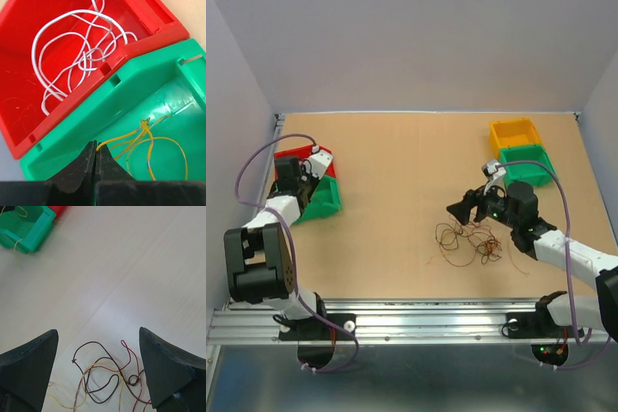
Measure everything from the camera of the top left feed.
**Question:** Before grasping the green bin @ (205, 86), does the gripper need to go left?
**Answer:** Nope

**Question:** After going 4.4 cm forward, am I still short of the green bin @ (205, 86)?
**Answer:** Nope

